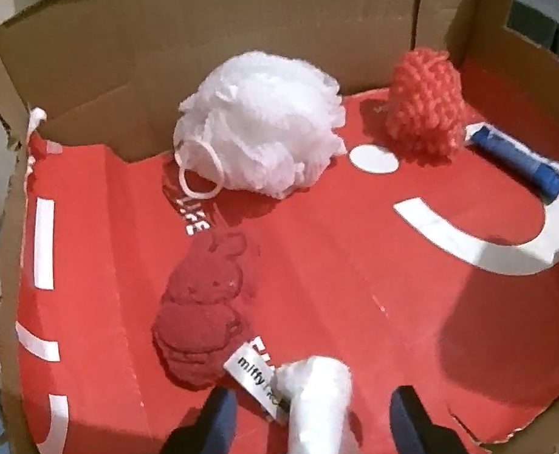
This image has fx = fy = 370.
Based on this photo, what's the distance between the blue roll at column 521, row 161 and the red knitted ball at column 424, row 104 (m)? Return JSON. Answer: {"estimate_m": 0.081}
Based on this photo, what's the distance between the cardboard box at column 251, row 19 and the red plush rabbit at column 202, row 310 (m)? Return JSON. Answer: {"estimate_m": 0.182}
Based on this photo, what's the distance between the spot at pixel column 205, row 73 and the white soft roll at column 321, row 420 (m)? Return JSON. Answer: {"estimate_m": 0.211}
Based on this photo, what's the distance between the spot at pixel column 237, row 435 and the spot at pixel column 126, row 281 (m)? Return JSON. Answer: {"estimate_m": 0.089}
Based on this photo, what's the distance between the spot at pixel column 483, row 48 and the spot at pixel column 113, row 47 (m)? Return JSON. Answer: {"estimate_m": 0.286}
Based on this photo, what's the distance between the spot at pixel column 390, row 73 and the spot at pixel column 431, row 144 (m)? Return JSON. Answer: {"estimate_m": 0.093}
Could you estimate how far the spot at pixel column 390, row 73 is from the camera (m)? Return JSON. Answer: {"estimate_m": 0.280}
i need the depth for the red knitted ball at column 424, row 104
Give it in m. Return JSON. Answer: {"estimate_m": 0.212}
